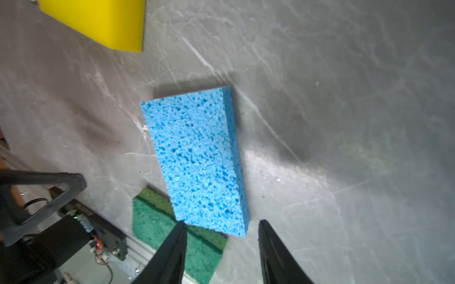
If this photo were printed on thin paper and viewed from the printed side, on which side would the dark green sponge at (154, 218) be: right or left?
Left
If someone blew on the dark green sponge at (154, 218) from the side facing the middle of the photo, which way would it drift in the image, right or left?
Left
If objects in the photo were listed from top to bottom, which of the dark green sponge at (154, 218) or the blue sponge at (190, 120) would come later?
The dark green sponge
